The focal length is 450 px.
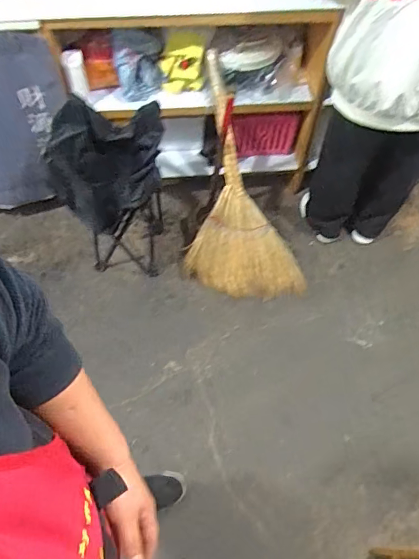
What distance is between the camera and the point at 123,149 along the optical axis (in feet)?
4.668

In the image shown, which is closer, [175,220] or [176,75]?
[176,75]

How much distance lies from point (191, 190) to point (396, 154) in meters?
0.828

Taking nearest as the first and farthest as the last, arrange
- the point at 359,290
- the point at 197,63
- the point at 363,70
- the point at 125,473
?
1. the point at 125,473
2. the point at 363,70
3. the point at 197,63
4. the point at 359,290

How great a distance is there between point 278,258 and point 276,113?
52.6 centimetres

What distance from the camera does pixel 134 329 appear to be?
1.671 metres

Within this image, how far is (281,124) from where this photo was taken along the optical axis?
64.37 inches

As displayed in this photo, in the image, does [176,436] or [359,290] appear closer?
[176,436]

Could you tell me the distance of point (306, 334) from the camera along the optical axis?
1617 millimetres

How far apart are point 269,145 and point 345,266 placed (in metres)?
0.571

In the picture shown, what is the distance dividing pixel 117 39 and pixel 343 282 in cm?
115.7

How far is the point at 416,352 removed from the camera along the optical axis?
1629 mm

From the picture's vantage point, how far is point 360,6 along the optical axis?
103.0cm

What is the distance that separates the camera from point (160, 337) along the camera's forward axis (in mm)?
1649

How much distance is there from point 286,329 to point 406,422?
1.656 ft

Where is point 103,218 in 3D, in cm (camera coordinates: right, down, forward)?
(-36.6, -21.2, 153.4)

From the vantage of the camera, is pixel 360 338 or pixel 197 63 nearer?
pixel 197 63

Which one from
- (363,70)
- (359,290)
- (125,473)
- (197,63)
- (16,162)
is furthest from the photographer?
(359,290)

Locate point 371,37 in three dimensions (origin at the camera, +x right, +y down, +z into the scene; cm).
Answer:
(38.8, -58.0, 106.9)

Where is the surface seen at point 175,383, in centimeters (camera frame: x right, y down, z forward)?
(-11.6, 35.7, 153.2)

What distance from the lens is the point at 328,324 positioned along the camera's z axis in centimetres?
164.3

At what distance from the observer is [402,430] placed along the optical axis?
4.898ft

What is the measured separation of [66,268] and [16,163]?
419 mm
